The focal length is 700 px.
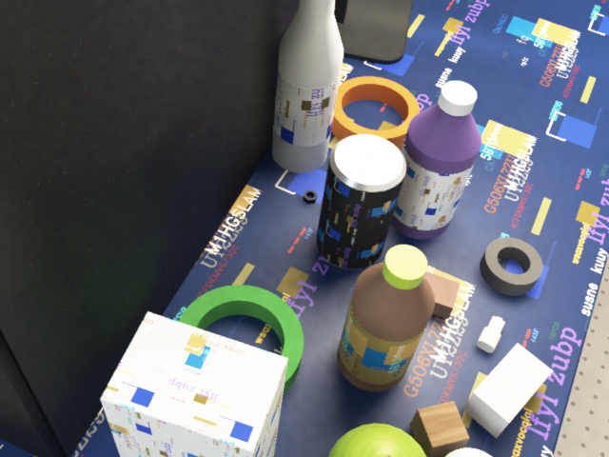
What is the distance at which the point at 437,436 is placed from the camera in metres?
0.539

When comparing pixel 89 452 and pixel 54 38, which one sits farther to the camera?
pixel 89 452

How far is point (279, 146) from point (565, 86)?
389mm

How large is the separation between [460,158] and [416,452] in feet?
0.833

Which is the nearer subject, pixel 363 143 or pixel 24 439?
pixel 24 439

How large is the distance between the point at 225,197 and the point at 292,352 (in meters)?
0.173

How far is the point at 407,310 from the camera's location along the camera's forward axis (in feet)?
1.657

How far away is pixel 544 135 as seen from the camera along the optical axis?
806 millimetres

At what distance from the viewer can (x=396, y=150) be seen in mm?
597

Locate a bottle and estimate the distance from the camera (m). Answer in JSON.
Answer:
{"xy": [437, 163], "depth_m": 0.611}

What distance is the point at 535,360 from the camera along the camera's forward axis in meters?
0.585

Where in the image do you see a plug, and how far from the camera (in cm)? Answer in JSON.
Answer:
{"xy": [491, 335], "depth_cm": 62.1}

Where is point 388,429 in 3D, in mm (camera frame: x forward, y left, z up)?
(505, -61, -146)

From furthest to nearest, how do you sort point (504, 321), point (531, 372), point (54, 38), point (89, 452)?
point (504, 321)
point (531, 372)
point (89, 452)
point (54, 38)

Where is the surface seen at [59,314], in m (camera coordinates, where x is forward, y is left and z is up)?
(0.433, 0.153, -0.054)

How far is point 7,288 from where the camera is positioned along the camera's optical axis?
1.203ft

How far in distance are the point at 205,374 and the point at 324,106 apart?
0.340m

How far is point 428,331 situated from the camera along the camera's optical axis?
63.2cm

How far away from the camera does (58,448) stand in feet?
1.699
